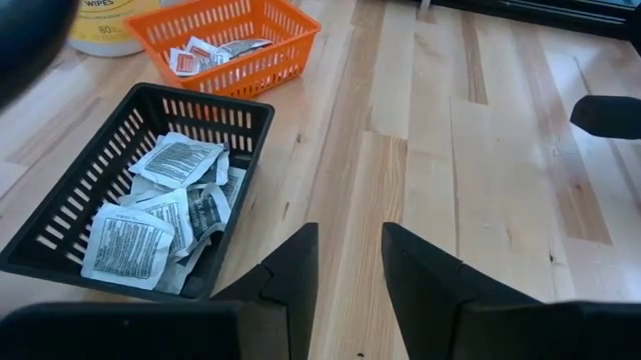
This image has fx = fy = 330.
fingertips to the black plastic basket @ (90, 190): 201 millimeters
